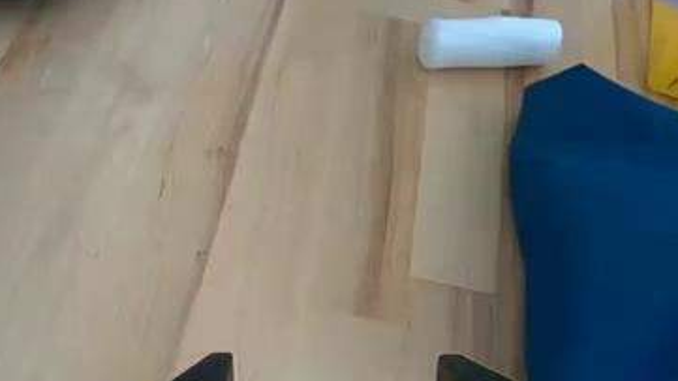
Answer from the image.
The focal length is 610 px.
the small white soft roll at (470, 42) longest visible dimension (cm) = 8
